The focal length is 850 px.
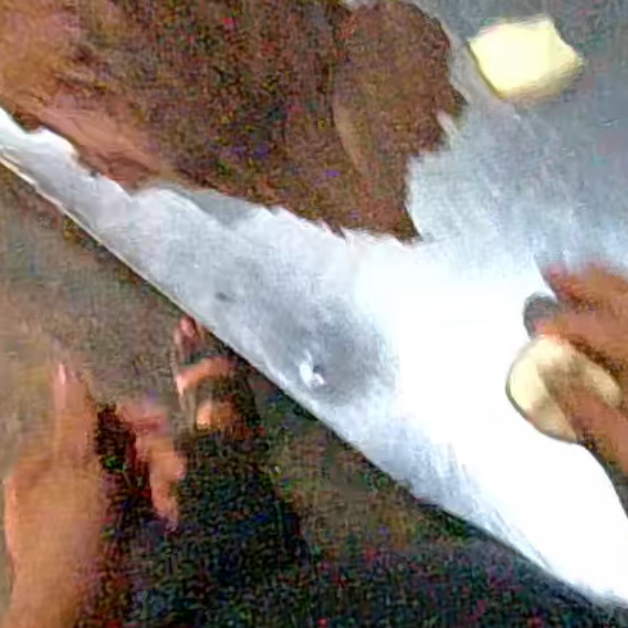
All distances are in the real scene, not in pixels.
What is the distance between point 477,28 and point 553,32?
0.160 feet

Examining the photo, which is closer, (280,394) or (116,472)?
(116,472)

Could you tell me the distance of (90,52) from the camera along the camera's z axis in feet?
1.506

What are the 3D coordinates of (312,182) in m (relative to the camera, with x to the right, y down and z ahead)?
(-0.001, -0.080, 0.519)

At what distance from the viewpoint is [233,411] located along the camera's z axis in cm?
51.8

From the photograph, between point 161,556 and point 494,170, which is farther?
point 494,170

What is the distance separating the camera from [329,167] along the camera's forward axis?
0.520 meters

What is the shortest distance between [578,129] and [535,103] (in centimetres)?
3.2

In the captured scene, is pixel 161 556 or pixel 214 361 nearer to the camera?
pixel 161 556

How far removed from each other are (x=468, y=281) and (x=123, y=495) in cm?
23.1

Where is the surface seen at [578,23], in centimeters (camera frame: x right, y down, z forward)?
(16.4, -18.0, 50.6)

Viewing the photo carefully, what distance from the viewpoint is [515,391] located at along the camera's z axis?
502 mm

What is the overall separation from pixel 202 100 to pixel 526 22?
0.676 feet

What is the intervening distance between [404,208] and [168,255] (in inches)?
5.79

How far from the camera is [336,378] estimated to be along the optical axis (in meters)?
0.525

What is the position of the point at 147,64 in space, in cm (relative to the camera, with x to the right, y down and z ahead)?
(-9.2, -13.7, 47.0)

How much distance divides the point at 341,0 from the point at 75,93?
0.173 meters

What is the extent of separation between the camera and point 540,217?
0.522 metres

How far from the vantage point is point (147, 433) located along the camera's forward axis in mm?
496

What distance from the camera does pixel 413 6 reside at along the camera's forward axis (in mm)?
529

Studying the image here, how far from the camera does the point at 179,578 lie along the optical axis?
18.65 inches
